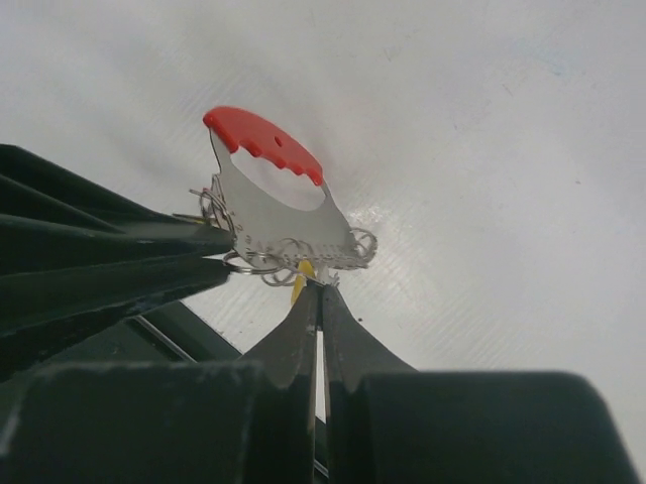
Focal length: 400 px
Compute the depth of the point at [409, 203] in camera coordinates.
28.1 cm
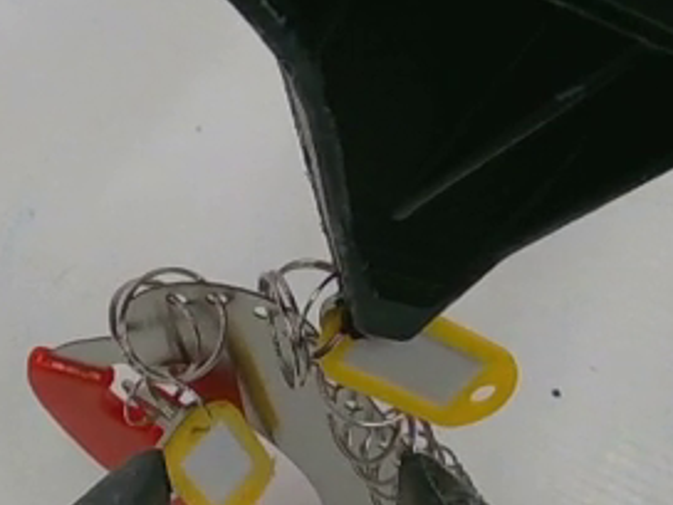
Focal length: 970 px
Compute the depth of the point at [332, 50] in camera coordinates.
11.6 cm
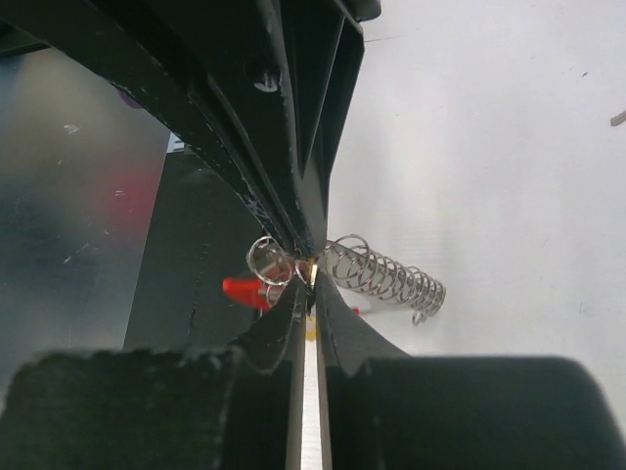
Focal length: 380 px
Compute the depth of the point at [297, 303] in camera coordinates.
11.2 cm
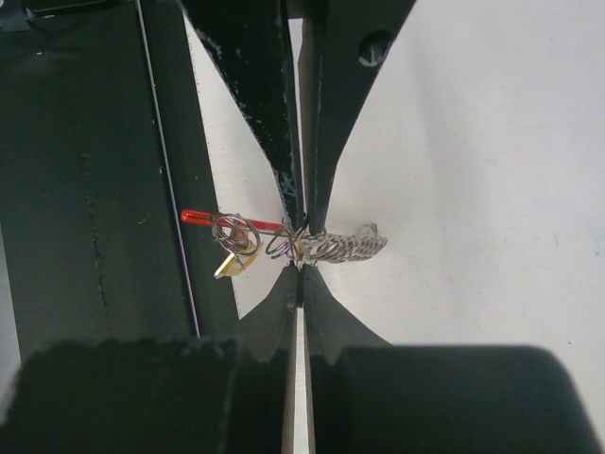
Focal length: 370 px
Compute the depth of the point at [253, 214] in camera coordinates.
29.5 cm
